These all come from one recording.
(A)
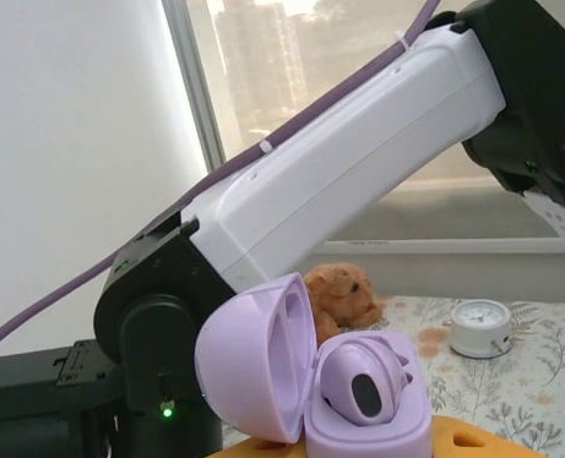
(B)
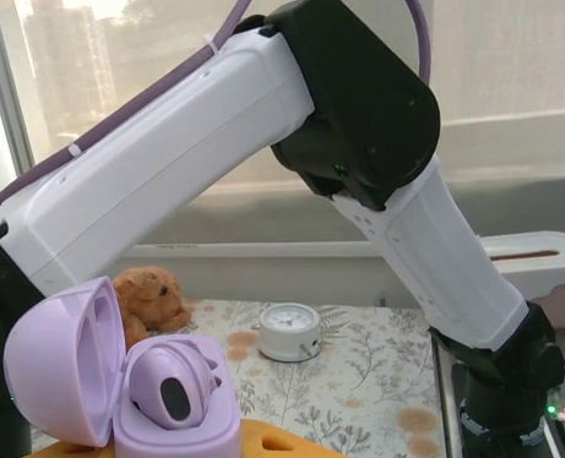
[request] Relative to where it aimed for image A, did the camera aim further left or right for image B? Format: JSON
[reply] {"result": "right"}
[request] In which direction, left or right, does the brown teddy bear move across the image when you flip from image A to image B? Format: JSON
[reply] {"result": "left"}
